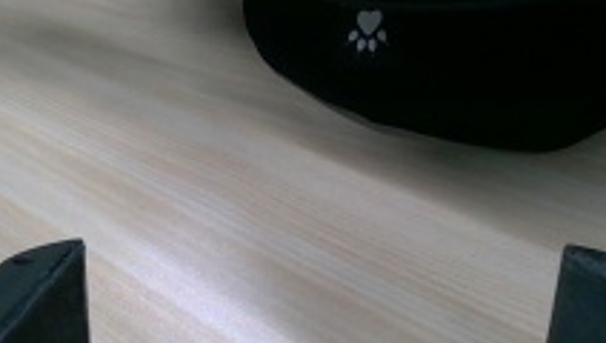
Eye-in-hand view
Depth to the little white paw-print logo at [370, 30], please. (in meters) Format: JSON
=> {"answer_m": 0.224}
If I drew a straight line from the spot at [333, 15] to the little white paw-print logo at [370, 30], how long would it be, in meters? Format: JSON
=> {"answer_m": 0.019}
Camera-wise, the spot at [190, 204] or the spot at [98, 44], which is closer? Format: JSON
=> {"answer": "spot at [190, 204]"}
